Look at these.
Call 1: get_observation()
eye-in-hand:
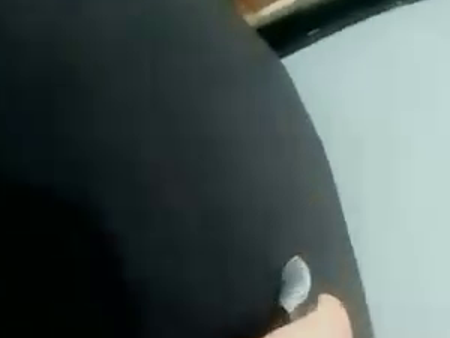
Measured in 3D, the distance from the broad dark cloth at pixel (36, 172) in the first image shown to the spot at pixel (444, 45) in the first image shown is 64.4 centimetres.
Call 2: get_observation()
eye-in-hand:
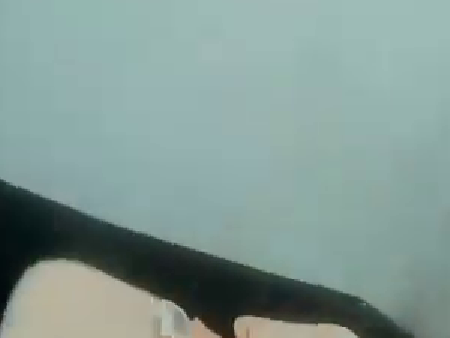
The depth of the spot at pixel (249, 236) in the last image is 56.5 centimetres.
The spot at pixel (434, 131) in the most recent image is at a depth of 60.1 centimetres.
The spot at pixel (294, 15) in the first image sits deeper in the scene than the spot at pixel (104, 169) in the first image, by 46.8 centimetres.
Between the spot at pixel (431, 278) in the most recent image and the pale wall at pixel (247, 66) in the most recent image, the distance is 71.5 centimetres.
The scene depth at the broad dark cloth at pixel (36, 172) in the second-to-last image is 8.9 centimetres.
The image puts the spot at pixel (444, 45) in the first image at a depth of 46.3 centimetres.
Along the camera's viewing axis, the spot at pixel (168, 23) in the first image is 21.1 centimetres out.
